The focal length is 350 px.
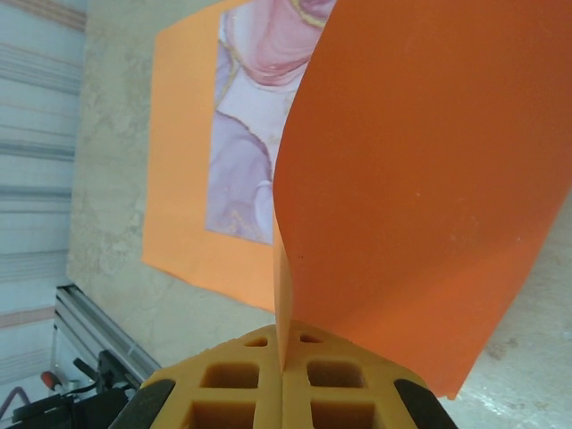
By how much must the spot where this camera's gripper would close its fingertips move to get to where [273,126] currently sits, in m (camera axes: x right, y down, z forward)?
(-0.007, -0.084, 0.113)

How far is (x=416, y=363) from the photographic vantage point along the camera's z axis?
7.37 inches

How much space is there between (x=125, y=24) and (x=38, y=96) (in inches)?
8.44

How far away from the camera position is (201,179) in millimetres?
365

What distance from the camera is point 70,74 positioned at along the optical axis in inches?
23.08

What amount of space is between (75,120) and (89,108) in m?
0.080

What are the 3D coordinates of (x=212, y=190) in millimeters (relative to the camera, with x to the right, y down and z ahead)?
(-50, -15, 244)

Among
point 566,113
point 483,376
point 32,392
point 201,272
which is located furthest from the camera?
point 32,392

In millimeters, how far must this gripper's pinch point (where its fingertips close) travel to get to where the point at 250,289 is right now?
230

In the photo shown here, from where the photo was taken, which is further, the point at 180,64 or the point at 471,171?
the point at 180,64

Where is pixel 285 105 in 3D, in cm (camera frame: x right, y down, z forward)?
(0.1, -6.1, 20.1)

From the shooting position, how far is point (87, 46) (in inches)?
22.00

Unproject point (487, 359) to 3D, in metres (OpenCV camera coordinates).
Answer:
(0.115, 0.083, 0.196)

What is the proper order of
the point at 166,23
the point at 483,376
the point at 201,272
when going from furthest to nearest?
the point at 166,23 > the point at 201,272 > the point at 483,376

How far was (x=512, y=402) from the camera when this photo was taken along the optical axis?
0.189 metres

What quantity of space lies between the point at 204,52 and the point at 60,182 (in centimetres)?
41.6

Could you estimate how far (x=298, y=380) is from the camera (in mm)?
64

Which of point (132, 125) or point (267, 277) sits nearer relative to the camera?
point (267, 277)

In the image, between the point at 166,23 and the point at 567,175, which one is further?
the point at 166,23

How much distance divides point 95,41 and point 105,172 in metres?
0.208

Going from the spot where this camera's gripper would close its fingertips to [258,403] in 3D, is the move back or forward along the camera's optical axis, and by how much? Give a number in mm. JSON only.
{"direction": "back", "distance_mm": 36}

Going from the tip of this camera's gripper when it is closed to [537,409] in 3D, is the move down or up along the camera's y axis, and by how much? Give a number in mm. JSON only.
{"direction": "down", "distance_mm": 69}

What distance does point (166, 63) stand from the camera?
1.336ft

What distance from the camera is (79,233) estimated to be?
1.917 ft

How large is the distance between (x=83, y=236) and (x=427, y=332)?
560 mm

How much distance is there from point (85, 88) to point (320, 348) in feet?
2.074

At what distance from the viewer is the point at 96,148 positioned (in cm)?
53.6
